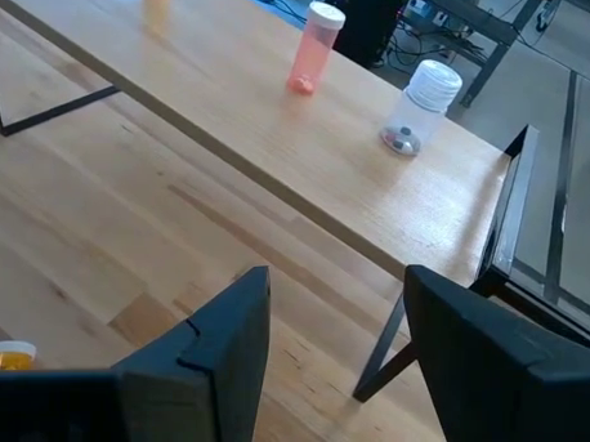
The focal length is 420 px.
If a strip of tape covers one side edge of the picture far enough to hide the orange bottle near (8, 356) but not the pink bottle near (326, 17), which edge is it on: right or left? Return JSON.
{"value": "left"}
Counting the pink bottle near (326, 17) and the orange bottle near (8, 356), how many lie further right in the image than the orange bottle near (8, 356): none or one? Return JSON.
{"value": "one"}
